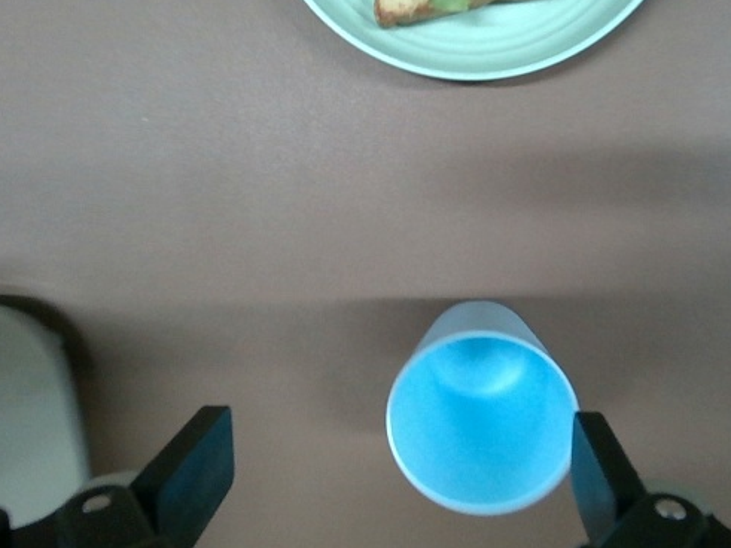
| remaining end effector advance to the sky blue cup at 483,404 | 14.0 cm |
